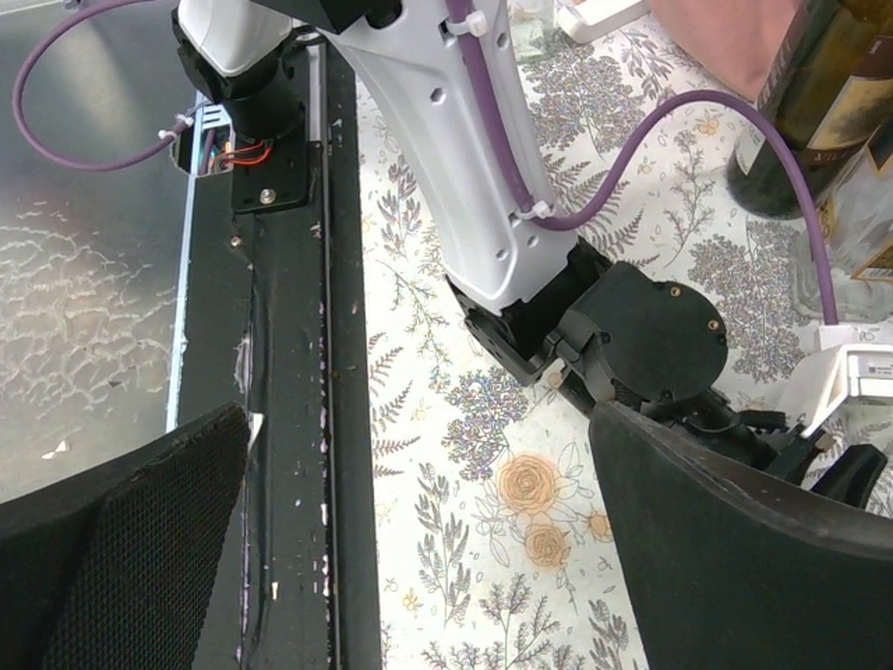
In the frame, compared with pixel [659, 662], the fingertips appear higher.
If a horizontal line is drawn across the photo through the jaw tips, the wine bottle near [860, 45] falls above it.
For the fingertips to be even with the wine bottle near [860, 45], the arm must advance 24.2 cm.
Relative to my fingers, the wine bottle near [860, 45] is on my right.
